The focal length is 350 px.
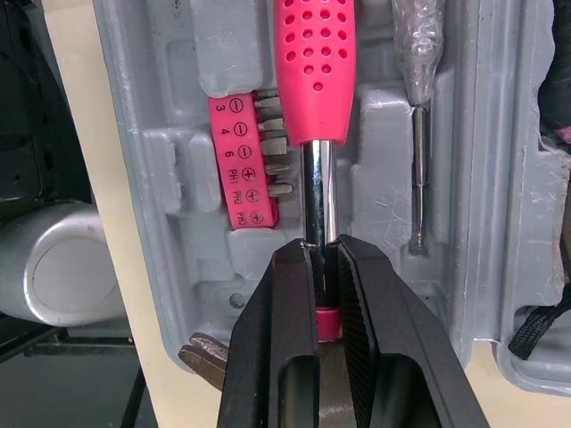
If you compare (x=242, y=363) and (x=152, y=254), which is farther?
(x=152, y=254)

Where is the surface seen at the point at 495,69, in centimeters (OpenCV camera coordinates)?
(6.0, -4.3, 9.9)

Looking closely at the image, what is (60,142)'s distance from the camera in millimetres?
262

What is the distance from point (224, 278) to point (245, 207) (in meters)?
0.036

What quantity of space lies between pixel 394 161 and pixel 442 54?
3.5cm

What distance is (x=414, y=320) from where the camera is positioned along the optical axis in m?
0.066

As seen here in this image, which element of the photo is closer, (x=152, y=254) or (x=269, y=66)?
(x=269, y=66)

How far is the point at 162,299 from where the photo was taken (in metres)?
0.139

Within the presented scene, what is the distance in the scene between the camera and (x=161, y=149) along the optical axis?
4.99 inches

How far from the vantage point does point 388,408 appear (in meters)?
0.063

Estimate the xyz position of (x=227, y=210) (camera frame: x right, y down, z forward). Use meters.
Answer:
(-0.023, -0.003, 0.132)

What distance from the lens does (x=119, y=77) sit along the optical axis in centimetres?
11.7

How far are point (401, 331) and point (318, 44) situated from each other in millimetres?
73

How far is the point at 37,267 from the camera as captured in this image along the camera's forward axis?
0.767 ft

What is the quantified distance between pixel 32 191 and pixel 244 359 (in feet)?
0.812

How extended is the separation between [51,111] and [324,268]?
0.253 metres

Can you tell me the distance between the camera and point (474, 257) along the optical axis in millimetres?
114

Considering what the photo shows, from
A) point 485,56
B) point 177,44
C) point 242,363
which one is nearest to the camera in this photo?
point 242,363

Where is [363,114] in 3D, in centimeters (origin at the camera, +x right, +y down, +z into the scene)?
(2.5, -3.3, 11.3)

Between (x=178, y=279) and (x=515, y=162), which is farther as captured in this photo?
(x=178, y=279)

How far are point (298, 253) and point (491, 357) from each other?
111mm

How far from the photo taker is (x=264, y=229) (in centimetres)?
12.6

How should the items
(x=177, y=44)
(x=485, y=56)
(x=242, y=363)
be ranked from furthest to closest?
(x=177, y=44), (x=485, y=56), (x=242, y=363)
